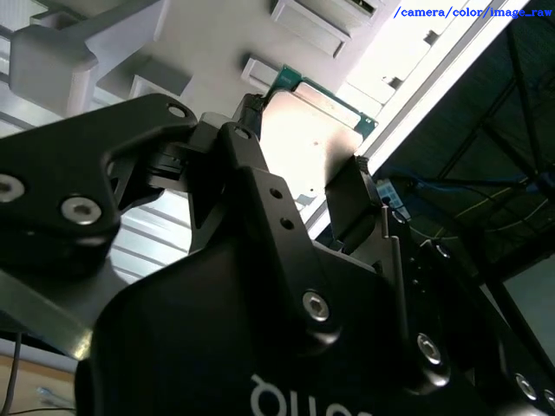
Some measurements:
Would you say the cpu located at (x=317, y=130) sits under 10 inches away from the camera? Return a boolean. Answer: True
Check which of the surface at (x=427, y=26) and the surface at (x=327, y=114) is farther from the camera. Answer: The surface at (x=427, y=26).
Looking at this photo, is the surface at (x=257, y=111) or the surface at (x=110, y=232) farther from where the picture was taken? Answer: The surface at (x=257, y=111).
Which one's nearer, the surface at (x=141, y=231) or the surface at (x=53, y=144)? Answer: The surface at (x=53, y=144).
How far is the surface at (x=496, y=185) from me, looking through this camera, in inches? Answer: 40.5 inches.
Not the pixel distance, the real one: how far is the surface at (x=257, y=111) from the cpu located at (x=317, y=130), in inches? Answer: 1.1 inches.
